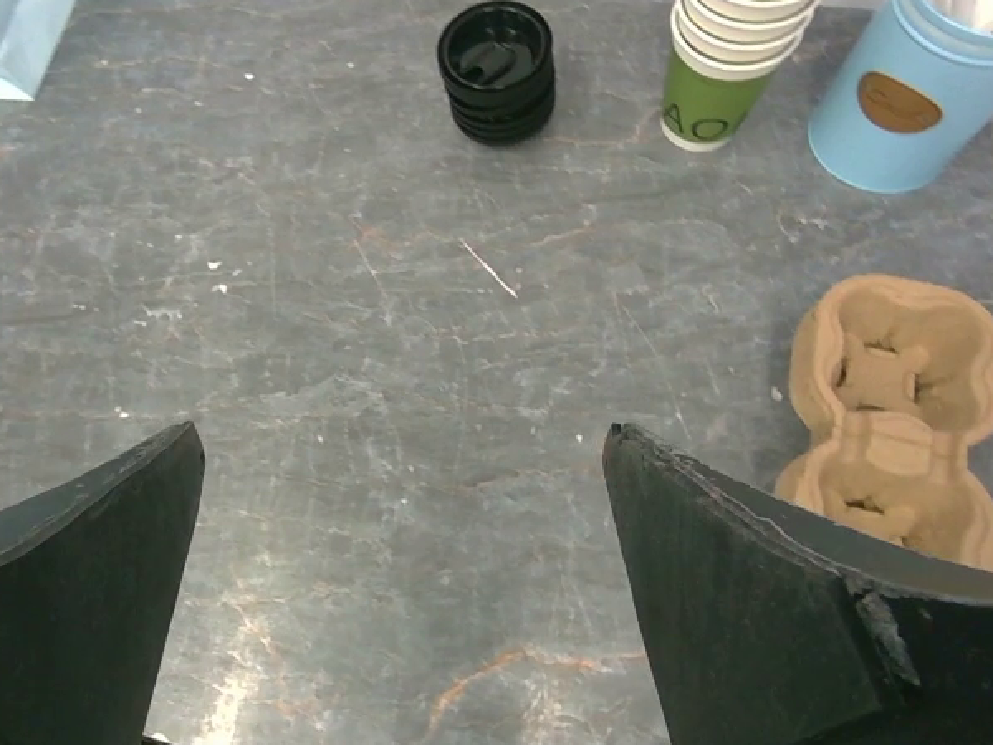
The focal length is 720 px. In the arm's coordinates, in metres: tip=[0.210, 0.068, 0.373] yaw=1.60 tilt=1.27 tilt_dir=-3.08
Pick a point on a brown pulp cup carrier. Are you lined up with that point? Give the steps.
Brown pulp cup carrier: at (896, 381)
Where the gripper would land, going straight down: (473, 583)
Offset right in the picture ≈ 0.282 m
Offset up in the picture ≈ 0.118 m
Picture right, in the arm's axes = (cos(yaw), sin(yaw)) = (cos(1.60), sin(1.60)) = (-0.029, 1.000)
Picture up, in the arm's axes = (-sin(yaw), cos(yaw)) = (-1.000, -0.029)
Move = offset right × picture right + offset up × picture up = 0.282 × (-0.029, 1.000) + 0.118 × (-1.000, -0.029) = (-0.126, 0.279) m
Target = tip + move = (0.210, 0.068) + (-0.126, 0.279) = (0.084, 0.347) m
Distance to move = √((-0.126)² + 0.279²) = 0.306 m
Lined up (within 0.02 m)? 0.306 ≥ 0.02, so no
